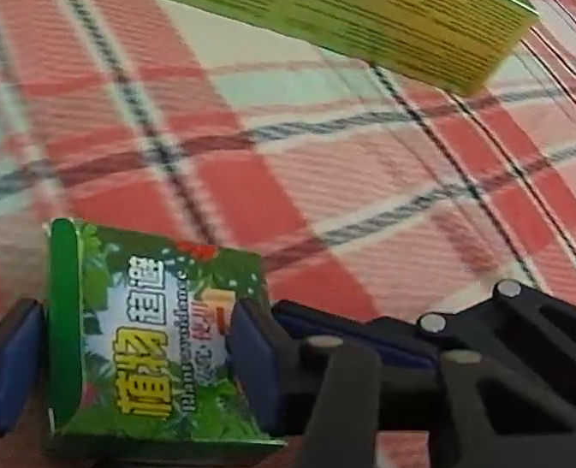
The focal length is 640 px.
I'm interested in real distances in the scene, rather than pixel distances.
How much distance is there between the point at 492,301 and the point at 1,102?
0.168 metres

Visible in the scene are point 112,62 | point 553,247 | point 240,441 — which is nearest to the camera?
point 240,441

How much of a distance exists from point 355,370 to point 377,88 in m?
0.242

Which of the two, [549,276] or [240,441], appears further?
[549,276]

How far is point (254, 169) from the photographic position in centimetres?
23.6

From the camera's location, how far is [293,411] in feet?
0.360

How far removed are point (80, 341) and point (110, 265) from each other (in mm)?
21

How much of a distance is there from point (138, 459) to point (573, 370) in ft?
0.355

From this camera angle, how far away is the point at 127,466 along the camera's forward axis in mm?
140

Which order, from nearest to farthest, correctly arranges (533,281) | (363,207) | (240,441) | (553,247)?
1. (240,441)
2. (363,207)
3. (533,281)
4. (553,247)

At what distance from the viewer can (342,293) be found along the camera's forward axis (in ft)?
0.724

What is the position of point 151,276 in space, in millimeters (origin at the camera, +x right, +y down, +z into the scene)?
(-32, 10, 149)

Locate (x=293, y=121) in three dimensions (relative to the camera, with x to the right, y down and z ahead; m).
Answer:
(0.003, -0.046, 0.264)

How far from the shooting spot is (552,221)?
32.4 cm

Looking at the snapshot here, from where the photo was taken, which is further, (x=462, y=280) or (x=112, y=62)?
(x=462, y=280)

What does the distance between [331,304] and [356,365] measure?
0.114 meters

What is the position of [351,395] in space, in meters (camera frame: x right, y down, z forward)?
(0.010, 0.023, 0.091)

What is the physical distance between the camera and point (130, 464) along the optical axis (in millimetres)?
141

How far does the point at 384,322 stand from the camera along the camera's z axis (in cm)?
17.4

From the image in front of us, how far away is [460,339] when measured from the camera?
162 millimetres

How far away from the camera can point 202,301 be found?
0.154 metres

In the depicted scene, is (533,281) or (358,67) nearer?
(533,281)

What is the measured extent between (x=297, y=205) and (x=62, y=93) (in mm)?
94
